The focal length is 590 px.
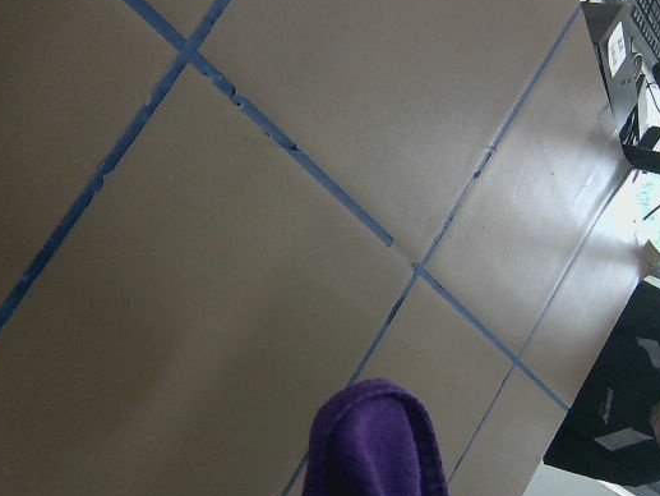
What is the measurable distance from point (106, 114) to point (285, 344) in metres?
0.289

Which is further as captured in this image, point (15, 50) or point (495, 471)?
point (495, 471)

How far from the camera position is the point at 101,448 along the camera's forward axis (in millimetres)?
475

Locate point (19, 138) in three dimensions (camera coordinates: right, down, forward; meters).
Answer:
(-0.185, -0.065, 0.353)

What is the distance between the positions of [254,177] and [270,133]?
0.123 ft

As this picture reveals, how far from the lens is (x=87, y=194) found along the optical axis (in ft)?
1.292

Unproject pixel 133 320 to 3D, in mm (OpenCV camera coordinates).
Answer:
(-149, 55, 453)

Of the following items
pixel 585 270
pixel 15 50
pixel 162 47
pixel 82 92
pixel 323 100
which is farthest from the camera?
pixel 585 270

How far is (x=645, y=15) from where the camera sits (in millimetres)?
1086

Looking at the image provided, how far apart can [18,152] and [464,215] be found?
0.514m

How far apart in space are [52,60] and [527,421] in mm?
1068

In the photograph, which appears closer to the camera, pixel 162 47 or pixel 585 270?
pixel 162 47

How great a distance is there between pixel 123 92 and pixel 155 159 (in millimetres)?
52

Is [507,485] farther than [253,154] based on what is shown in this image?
Yes

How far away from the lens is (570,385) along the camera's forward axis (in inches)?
49.43

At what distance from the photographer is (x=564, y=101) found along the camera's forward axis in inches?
31.81

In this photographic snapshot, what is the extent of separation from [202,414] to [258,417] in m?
0.073

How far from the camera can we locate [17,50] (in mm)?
335

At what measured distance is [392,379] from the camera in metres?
0.746

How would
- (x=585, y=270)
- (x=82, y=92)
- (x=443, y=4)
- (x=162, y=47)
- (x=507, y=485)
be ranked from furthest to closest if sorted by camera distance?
1. (x=507, y=485)
2. (x=585, y=270)
3. (x=443, y=4)
4. (x=162, y=47)
5. (x=82, y=92)

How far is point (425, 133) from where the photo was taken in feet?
2.036

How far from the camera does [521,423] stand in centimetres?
113.0

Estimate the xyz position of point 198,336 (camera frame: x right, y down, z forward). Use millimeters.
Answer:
(-111, 75, 504)
